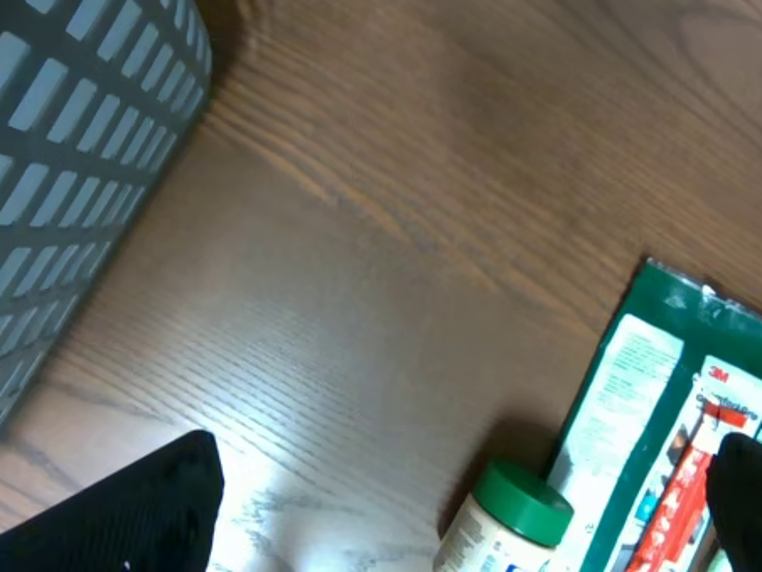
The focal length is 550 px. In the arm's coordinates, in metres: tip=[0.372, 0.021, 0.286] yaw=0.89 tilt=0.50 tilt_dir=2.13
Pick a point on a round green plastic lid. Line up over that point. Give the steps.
Round green plastic lid: at (515, 496)
Where the gripper would land: (385, 322)
Gap right in the picture ~ 0.079 m
Gap up in the picture ~ -0.105 m
Picture right, in the arm's axes = (cos(yaw), sin(yaw)) = (cos(0.89), sin(0.89)) = (0.629, 0.777)
Picture up, in the arm's axes = (-sin(yaw), cos(yaw)) = (-0.777, 0.629)
Move = gap right * picture right + gap up * picture up = 0.079 * (0.629, 0.777) + (-0.105) * (-0.777, 0.629) = (0.131, -0.005) m
New position = tip + move = (0.372, 0.021) + (0.131, -0.005) = (0.503, 0.016) m
Distance to move = sqrt(0.131**2 + (-0.005)**2) = 0.131 m
Lined up to begin with (within 0.02 m)? 0.131 >= 0.02, so no
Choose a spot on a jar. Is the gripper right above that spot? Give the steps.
Jar: at (508, 530)
Where the gripper would land: (385, 322)
Gap right in the picture ~ 0.074 m
Gap up in the picture ~ -0.124 m
Picture right, in the arm's axes = (cos(yaw), sin(yaw)) = (cos(0.89), sin(0.89)) = (0.629, 0.777)
Picture up, in the arm's axes = (-sin(yaw), cos(yaw)) = (-0.777, 0.629)
Move = gap right * picture right + gap up * picture up = 0.074 * (0.629, 0.777) + (-0.124) * (-0.777, 0.629) = (0.143, -0.020) m
New position = tip + move = (0.372, 0.021) + (0.143, -0.020) = (0.515, 0.001) m
Distance to move = sqrt(0.143**2 + (-0.020)**2) = 0.144 m
Lined up (within 0.02 m)? 0.144 >= 0.02, so no
